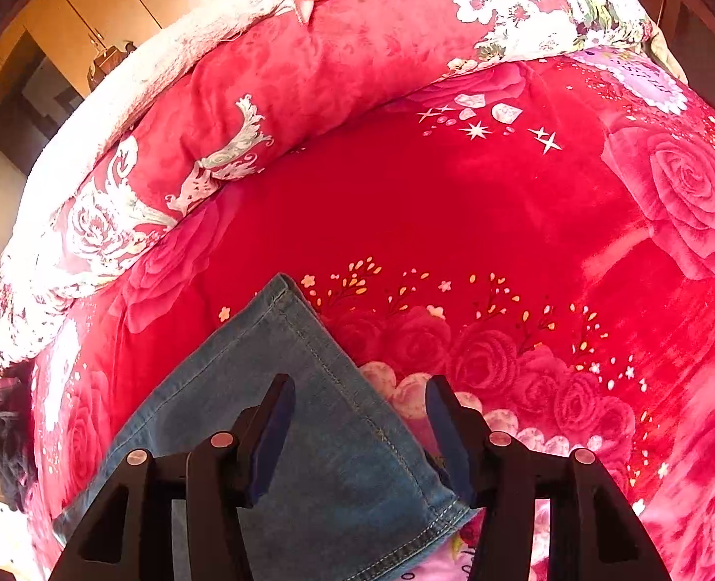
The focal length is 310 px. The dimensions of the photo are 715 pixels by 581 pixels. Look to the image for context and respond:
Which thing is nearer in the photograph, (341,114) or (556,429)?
(556,429)

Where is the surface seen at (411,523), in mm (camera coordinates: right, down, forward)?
(29, 123, 125)

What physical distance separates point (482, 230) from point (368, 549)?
0.713 ft

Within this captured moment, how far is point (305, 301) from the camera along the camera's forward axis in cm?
21.8

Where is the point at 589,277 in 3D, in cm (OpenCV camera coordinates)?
(15.2, -1.0, 15.8)

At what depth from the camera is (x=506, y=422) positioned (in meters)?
0.14

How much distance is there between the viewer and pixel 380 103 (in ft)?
0.97

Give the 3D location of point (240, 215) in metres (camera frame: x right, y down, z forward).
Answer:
(-0.126, -0.082, 0.306)

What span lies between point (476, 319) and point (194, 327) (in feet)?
0.78

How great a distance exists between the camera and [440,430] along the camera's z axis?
9.2 cm

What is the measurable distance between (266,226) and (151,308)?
17.2 cm

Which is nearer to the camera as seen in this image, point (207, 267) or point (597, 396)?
point (597, 396)

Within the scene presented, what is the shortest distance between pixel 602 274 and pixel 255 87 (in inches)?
12.72

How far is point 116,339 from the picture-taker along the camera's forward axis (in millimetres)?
300

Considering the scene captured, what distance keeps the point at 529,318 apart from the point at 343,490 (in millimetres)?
148

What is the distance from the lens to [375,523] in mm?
131

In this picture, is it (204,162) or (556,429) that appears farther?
(204,162)

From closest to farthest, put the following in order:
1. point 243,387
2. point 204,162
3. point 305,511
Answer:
point 305,511 < point 243,387 < point 204,162

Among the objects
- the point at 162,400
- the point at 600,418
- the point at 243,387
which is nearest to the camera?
the point at 600,418

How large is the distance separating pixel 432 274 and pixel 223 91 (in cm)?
25.6

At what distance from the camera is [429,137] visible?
0.876 ft

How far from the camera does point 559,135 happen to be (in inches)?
8.56

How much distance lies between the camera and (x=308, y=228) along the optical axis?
258mm
